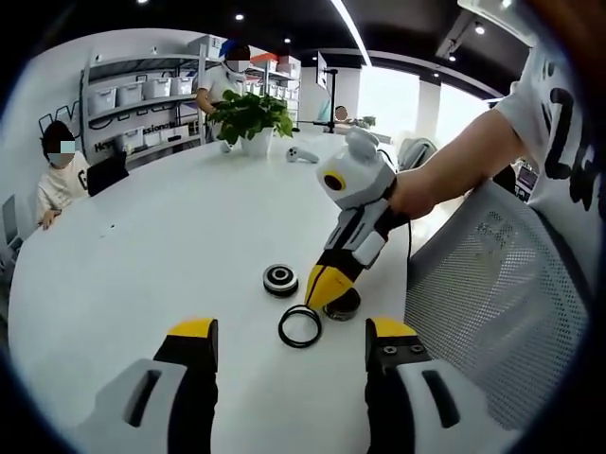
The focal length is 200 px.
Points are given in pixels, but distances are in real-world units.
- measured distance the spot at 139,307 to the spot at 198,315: 9.2 centimetres
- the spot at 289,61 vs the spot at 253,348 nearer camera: the spot at 253,348
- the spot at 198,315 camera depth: 19.7 centimetres
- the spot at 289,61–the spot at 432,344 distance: 502.1 centimetres
